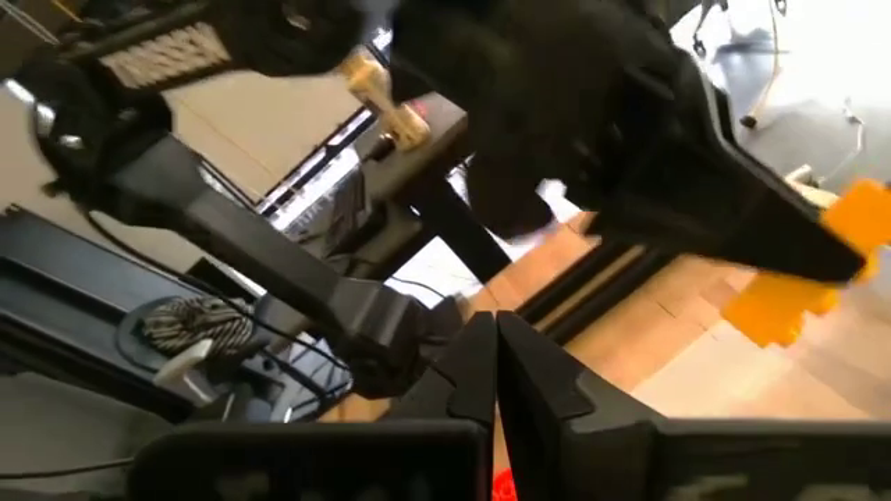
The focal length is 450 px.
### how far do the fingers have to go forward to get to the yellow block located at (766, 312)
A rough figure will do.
2 inches

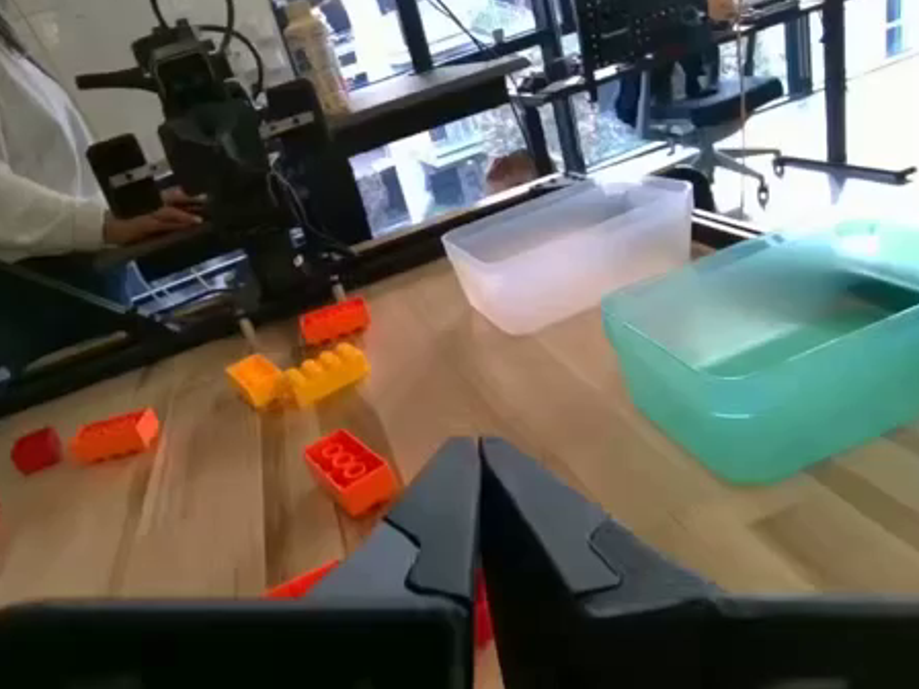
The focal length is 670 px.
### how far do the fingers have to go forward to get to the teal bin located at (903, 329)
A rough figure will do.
7 inches

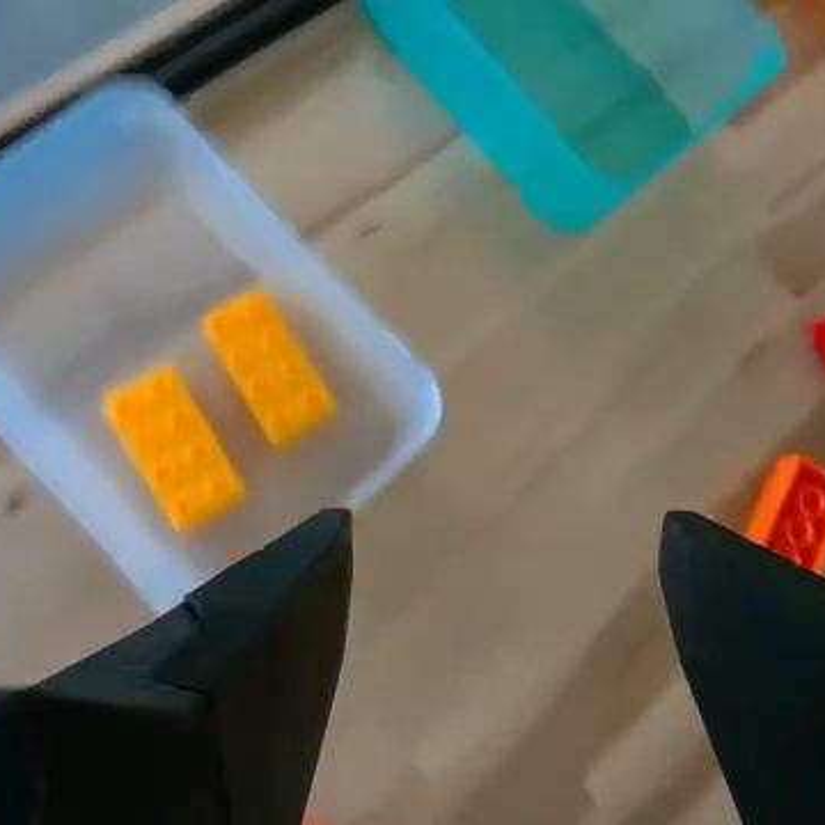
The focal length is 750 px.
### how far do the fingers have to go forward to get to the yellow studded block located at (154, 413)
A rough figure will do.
8 inches

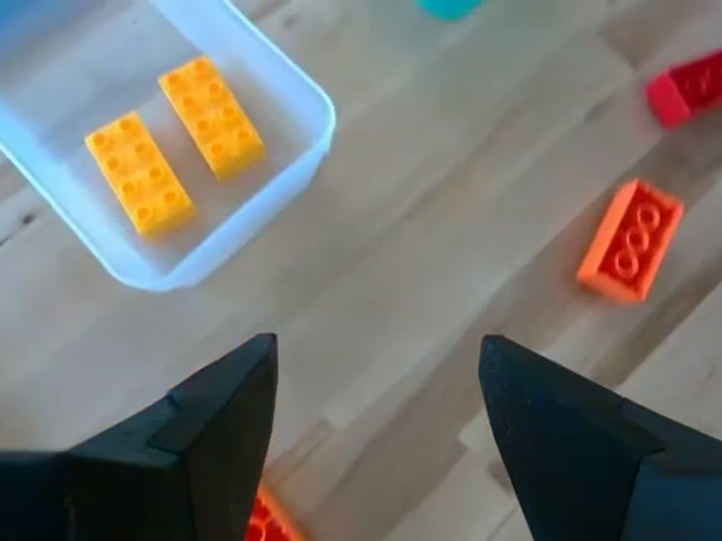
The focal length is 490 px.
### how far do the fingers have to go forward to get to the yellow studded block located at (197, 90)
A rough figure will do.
8 inches

